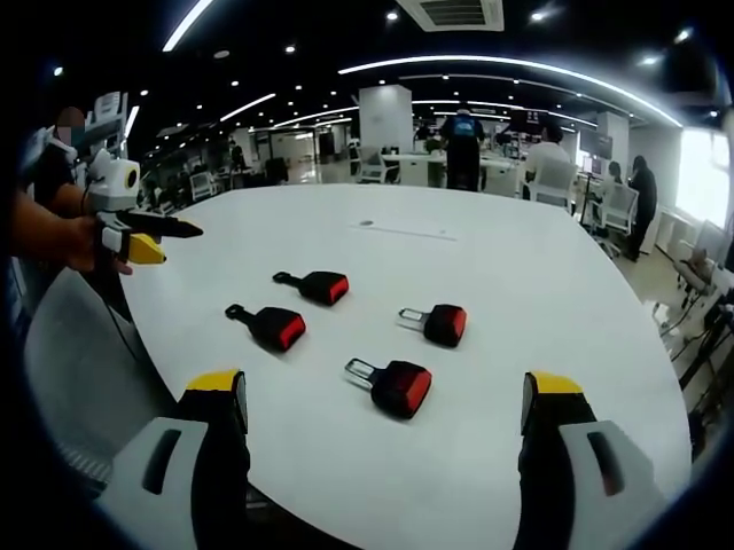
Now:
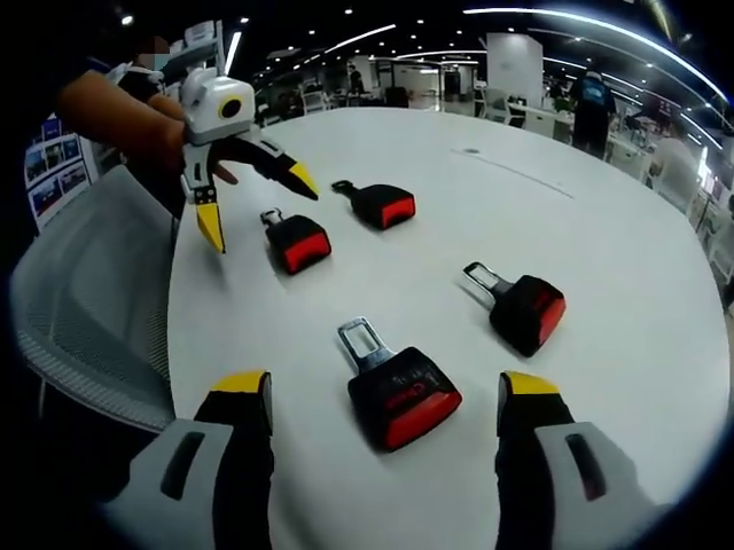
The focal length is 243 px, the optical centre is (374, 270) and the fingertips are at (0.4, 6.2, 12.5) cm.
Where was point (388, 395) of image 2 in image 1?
[396, 383]
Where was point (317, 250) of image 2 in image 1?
[298, 329]
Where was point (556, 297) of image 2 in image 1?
[458, 310]
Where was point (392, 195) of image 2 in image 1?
[331, 278]
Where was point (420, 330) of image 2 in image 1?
[388, 354]
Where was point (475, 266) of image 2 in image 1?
[404, 310]
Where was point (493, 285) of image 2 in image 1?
[419, 317]
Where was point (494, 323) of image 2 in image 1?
[428, 337]
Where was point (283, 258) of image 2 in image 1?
[277, 340]
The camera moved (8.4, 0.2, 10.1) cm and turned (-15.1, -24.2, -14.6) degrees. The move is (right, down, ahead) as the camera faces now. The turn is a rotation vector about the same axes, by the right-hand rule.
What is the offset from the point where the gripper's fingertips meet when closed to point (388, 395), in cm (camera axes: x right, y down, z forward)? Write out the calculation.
Match in image 1: (396, 383)
Lens distortion: small
With the camera's turn undone = (396, 383) rotated by (15.1, 24.2, 14.6) degrees = (479, 335)
Disparity in x = 479 − 388 = 91 px
Pixels from centre = 479 − 374 = 105 px
Depth = (focal length × move right − pixels from centre × move ahead) / disparity = (243 × 8.4 − 105 × 10.1) / 91 = (2041.2 − 1060.5) / 91 = 980.7 / 91 = 10.8 cm
Right of the camera ≈ 0.7 cm
Down from the camera ≈ 6.1 cm
From the fingertips = (right, down, depth) − fingertips = (0.7, 6.1, 10.8) − (0.4, 6.2, 12.5) = (0.3, -0.1, -1.7) cm
Between the fingers? yes
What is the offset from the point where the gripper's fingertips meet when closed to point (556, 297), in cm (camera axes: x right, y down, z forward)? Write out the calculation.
Match in image 1: (458, 310)
Lens distortion: too large to triangulate
Depth ≈ 14.2 cm
Right of the camera ≈ 13.5 cm
Down from the camera ≈ 2.0 cm
From the fingertips = (right, down, depth) − fingertips = (13.5, 2.0, 14.2) − (0.4, 6.2, 12.5) = (13.1, -4.2, 1.7) cm
Between the fingers? no
